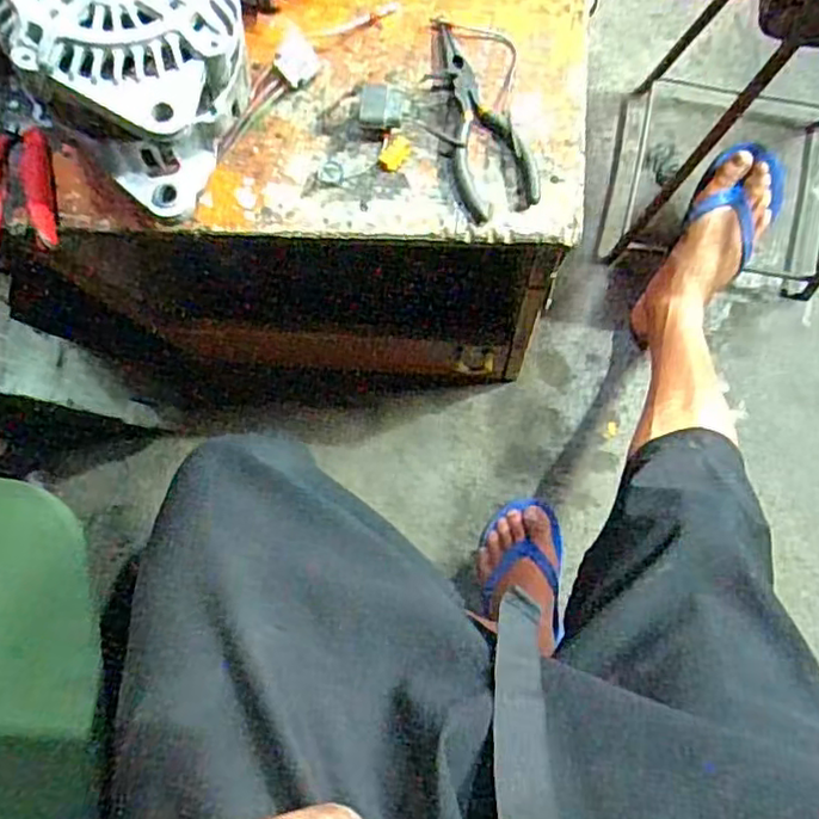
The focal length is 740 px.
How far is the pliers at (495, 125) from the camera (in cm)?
50.3
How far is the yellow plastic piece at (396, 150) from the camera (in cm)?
50.9
